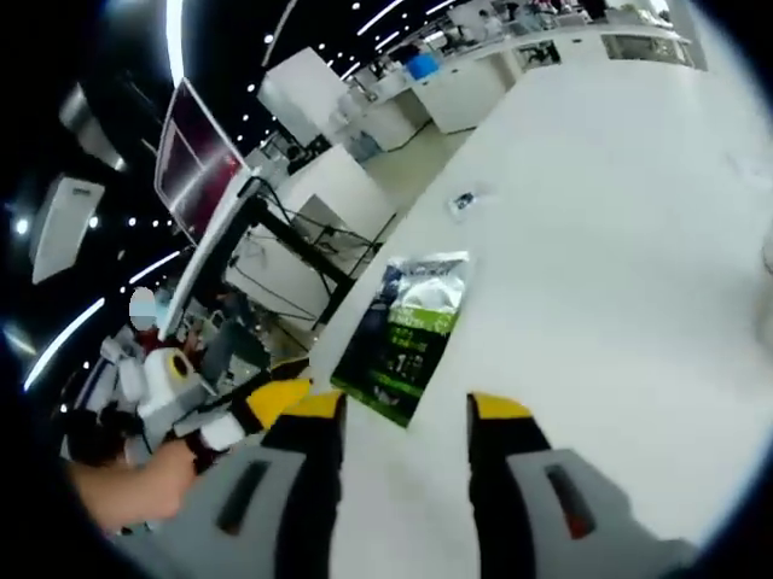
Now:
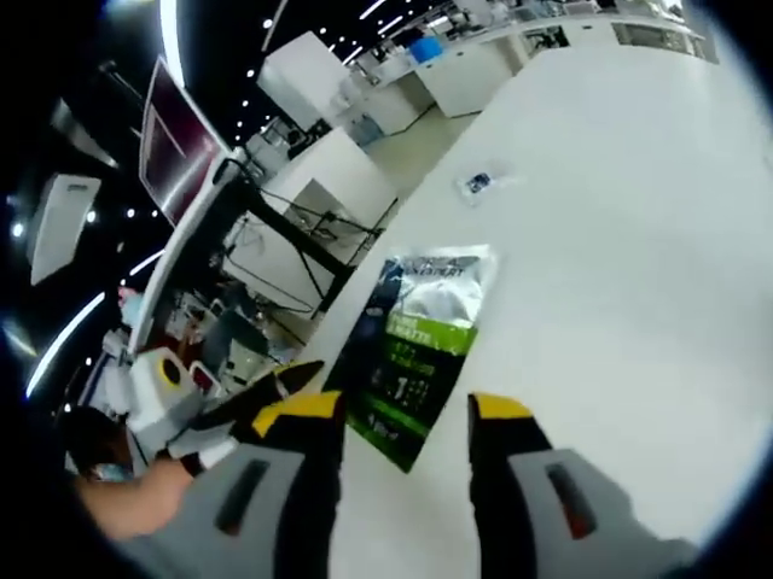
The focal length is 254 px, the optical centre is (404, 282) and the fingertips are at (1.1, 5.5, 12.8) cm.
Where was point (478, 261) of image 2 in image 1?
[462, 263]
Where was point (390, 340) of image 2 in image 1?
[392, 327]
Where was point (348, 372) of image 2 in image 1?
[356, 356]
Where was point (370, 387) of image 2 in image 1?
[375, 365]
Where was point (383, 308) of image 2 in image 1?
[386, 303]
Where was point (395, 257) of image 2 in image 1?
[395, 263]
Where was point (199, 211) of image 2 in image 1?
[225, 221]
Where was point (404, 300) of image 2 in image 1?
[402, 296]
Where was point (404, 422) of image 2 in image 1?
[403, 389]
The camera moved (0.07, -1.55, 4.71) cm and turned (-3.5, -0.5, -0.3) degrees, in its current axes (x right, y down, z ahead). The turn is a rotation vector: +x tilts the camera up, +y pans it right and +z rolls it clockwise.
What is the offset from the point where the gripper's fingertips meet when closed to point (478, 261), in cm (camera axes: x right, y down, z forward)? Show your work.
Same point in image 1: (462, 263)
Lens distortion: too large to triangulate
Depth: about 17.6 cm
Right of the camera: about 5.3 cm
Down from the camera: about -1.5 cm
From the fingertips = (right, down, depth) - fingertips = (5.3, -1.5, 17.6) - (1.1, 5.5, 12.8) = (4.2, -7.0, 4.8) cm
Would the fingertips close on that exact spot? no
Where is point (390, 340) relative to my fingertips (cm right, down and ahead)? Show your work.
Same point in image 1: (392, 327)
Lens distortion: small
Without the rotation = (392, 327) rotated by (3.5, 0.5, 0.3) degrees = (394, 311)
Parallax in y = 311 - 340 = -29 px
Pixels from centre = 311 - 282 = 29 px
Depth = (focal length * move down - pixels from centre * move ahead) / parallax = (254 * (-1.55) - 29 * 4.71) / (-29) = (-393.7 - 136.59) / (-29) = -530.29 / (-29) = 18.3 cm
Right of the camera = (x - centre x) * depth / focal length = (390 - 404) * 18.3 / 254 = -1.0 cm
Down from the camera = (y - centre y) * depth / focal length = (340 - 282) * 18.3 / 254 = 4.2 cm
From the fingertips = (right, down, depth) - fingertips = (-1.0, 4.2, 18.3) - (1.1, 5.5, 12.8) = (-2.1, -1.3, 5.5) cm
Would the fingertips close on that exact spot? no
